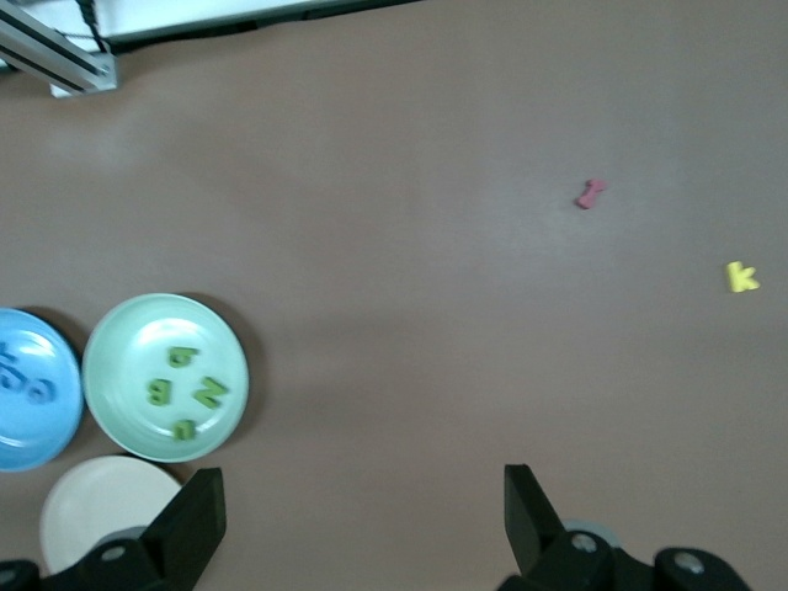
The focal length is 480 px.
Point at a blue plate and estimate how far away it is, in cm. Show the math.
Pixel: (40, 369)
Edge pixels: (41, 320), (41, 463)
Span in the image = 463 − 320 = 143 px
True span ≈ 17.4 cm
Depth = focal length × true span ÷ span in the image = 480 × 17.4 ÷ 143 = 58.4 cm
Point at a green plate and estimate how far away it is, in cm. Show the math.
Pixel: (165, 372)
Edge pixels: (165, 294), (165, 461)
Span in the image = 461 − 294 = 167 px
True span ≈ 19.6 cm
Depth = focal length × true span ÷ span in the image = 480 × 19.6 ÷ 167 = 56.3 cm
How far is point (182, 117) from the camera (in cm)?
55.8
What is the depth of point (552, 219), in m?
0.531
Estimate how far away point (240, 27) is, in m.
0.546
